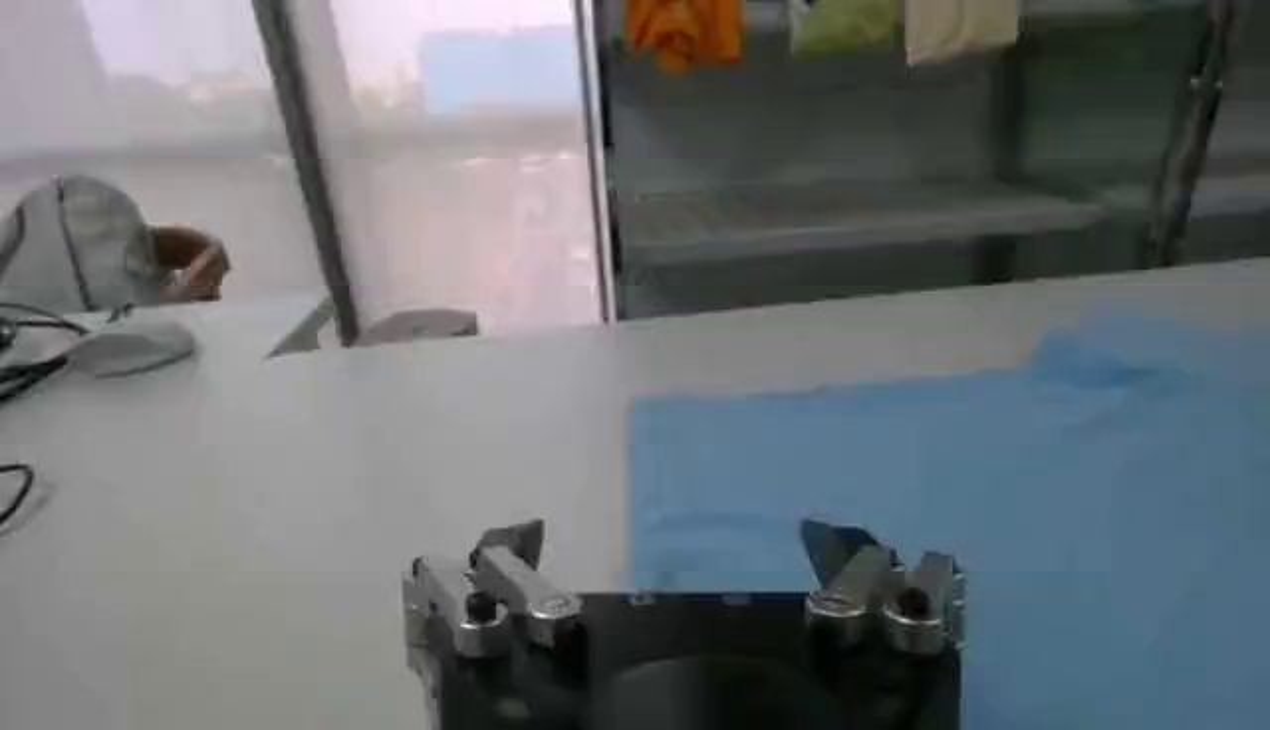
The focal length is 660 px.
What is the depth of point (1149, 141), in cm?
151.7
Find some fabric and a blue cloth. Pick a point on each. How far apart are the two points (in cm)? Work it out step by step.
Fabric: at (671, 30), depth ≈ 99.4 cm
Blue cloth: at (1074, 467), depth ≈ 36.9 cm
Gap in the image plane ≈ 60.8 cm
Depth gap = 99.4 - 36.9 = 62.5 cm
Distance = √(gap in the image plane² + depth gap²) = √(60.8² + 62.5²) = 87.2 cm
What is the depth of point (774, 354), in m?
0.540
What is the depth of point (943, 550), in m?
0.316
